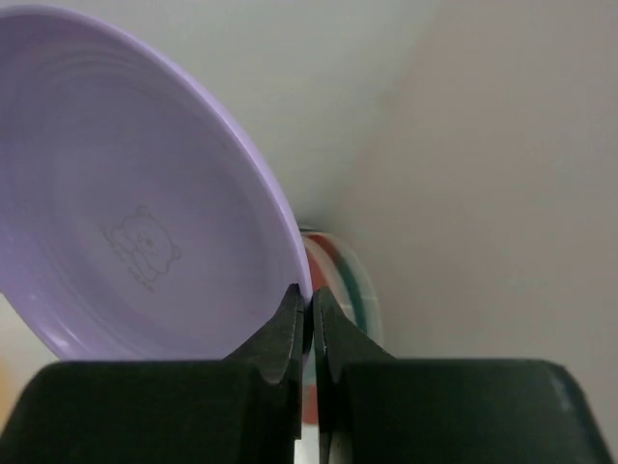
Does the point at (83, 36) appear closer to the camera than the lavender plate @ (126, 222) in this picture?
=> yes
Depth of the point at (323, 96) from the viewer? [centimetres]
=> 46.7 cm
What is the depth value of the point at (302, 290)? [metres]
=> 0.130 m
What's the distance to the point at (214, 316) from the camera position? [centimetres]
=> 17.8 cm
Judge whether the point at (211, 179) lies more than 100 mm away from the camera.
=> yes
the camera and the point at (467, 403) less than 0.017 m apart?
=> no
